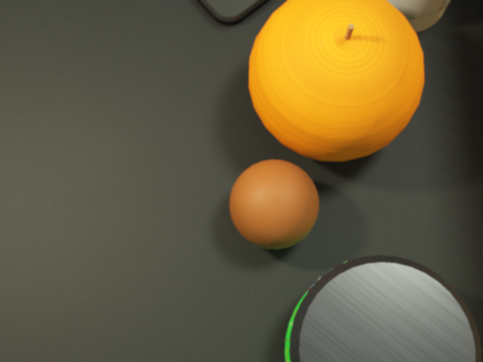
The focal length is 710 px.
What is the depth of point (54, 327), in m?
0.34
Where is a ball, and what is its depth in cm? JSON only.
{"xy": [274, 204], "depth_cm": 31.9}
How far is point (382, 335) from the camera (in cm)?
31.1
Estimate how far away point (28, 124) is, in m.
0.37
